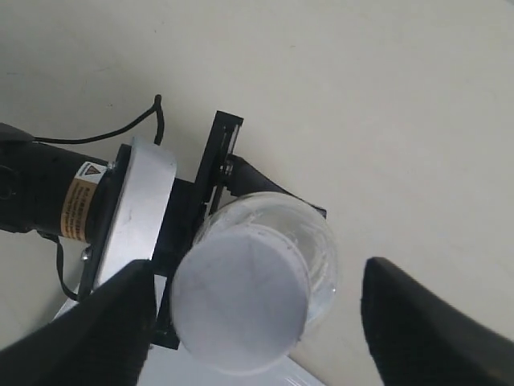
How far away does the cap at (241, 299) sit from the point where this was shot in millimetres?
105 millimeters.
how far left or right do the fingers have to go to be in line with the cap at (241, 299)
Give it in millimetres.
Left: 6 millimeters.
